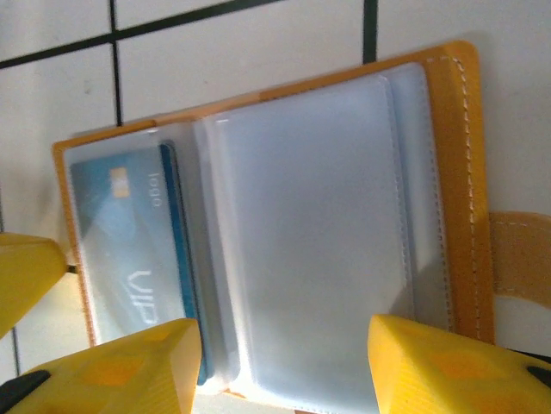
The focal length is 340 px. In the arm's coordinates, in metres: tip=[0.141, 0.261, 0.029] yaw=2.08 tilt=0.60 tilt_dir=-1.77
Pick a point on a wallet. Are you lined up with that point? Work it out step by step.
Wallet: pixel (312, 206)
Spot straight below the gripper: (298, 322)
Error right in the picture ≈ 0.005 m
Error up in the picture ≈ 0.035 m
Picture right, in the arm's axes = (cos(yaw), sin(yaw)) = (cos(2.08), sin(2.08)) = (-0.487, 0.873)
Picture up, in the arm's axes = (-sin(yaw), cos(yaw)) = (-0.873, -0.487)
Move = error right × picture right + error up × picture up = 0.005 × (-0.487, 0.873) + 0.035 × (-0.873, -0.487) = (-0.033, -0.013) m
New position = tip + move = (0.141, 0.261) + (-0.033, -0.013) = (0.108, 0.248) m
Distance to move = √((-0.033)² + (-0.013)²) = 0.035 m
Lined up (within 0.02 m)? 0.035 ≥ 0.02, so no
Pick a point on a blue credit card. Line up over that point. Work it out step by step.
Blue credit card: pixel (133, 232)
Spot straight below the gripper: (298, 322)
Error right in the picture ≈ -0.064 m
Error up in the picture ≈ 0.024 m
Picture right, in the arm's axes = (cos(yaw), sin(yaw)) = (cos(2.08), sin(2.08)) = (-0.487, 0.873)
Picture up, in the arm's axes = (-sin(yaw), cos(yaw)) = (-0.873, -0.487)
Move = error right × picture right + error up × picture up = -0.064 × (-0.487, 0.873) + 0.024 × (-0.873, -0.487) = (0.010, -0.068) m
New position = tip + move = (0.141, 0.261) + (0.010, -0.068) = (0.151, 0.193) m
Distance to move = √(0.010² + (-0.068)²) = 0.069 m
Lined up before the move (within 0.02 m)? 0.069 ≥ 0.02, so no
